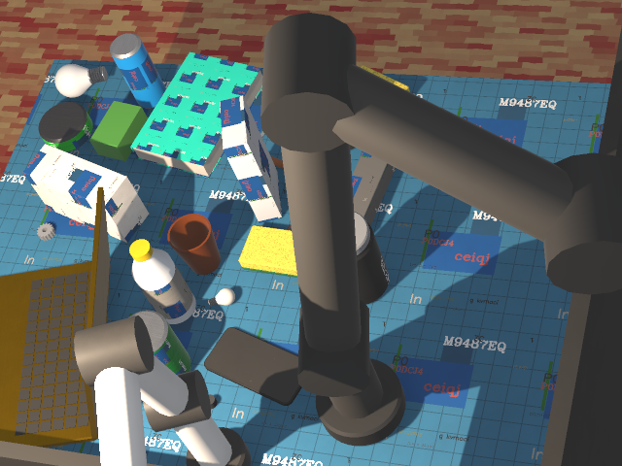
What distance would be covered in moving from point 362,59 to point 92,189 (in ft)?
4.66

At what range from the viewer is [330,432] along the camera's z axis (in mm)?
1837

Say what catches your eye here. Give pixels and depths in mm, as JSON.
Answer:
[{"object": "bulb", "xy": [78, 79], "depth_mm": 2291}, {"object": "gear", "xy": [46, 231], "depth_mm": 2167}]

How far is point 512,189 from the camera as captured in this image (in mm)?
1253

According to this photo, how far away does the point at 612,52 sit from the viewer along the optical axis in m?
3.19

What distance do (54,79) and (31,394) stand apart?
2.043 ft

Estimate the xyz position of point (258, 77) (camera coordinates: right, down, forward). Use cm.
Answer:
(-8.5, -25.2, 222.1)

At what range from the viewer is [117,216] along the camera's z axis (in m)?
2.08

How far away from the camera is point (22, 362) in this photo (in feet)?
6.68

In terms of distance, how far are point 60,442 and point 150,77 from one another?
2.035 feet

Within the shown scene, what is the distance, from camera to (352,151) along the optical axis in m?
2.12

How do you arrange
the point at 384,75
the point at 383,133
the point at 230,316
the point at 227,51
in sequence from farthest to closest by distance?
1. the point at 227,51
2. the point at 384,75
3. the point at 230,316
4. the point at 383,133

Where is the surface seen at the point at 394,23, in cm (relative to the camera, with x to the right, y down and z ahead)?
(20.6, -51.9, 340.7)

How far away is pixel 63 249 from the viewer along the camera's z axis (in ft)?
7.06

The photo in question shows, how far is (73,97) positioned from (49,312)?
1.391ft

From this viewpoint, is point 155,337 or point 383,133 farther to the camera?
point 155,337

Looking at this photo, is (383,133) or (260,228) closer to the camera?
(383,133)

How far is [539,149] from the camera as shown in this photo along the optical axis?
2.04 meters
